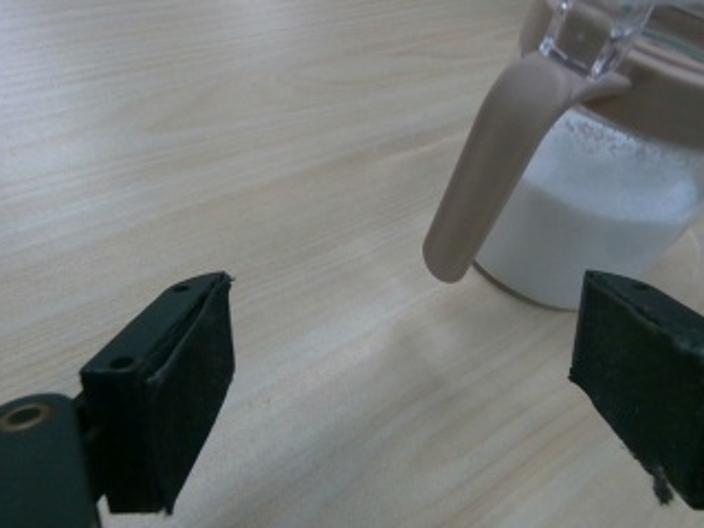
Question: Where along the depth axis is the surface at (533, 172), counting from the camera, in centimeters? Tell me briefly.
Answer: 14.9cm from the camera.

Question: Where along the depth axis is the surface at (529, 67), counting from the camera, in centimeters? Tell me briefly.
Answer: 11.1cm from the camera.

Question: Where along the depth axis is the surface at (243, 350), counting from the camera, in centimeters? Tell me briefly.
Answer: 15.2cm from the camera.

Question: Where along the depth axis is the surface at (73, 331), counting from the camera, in centimeters? Tell me briefly.
Answer: 14.9cm from the camera.

Question: Where along the depth axis is the surface at (410, 69), counting from the camera, in centimeters? Tell me briefly.
Answer: 28.6cm from the camera.

Question: Where along the depth axis is the surface at (271, 221), counting from the camera, in centimeters? Tell me briefly.
Answer: 19.0cm from the camera.

Question: I want to know how far the surface at (410, 69) is from the surface at (271, 221). (Unit: centimeters) Tell me briefly.
Answer: Close to 15.4cm.

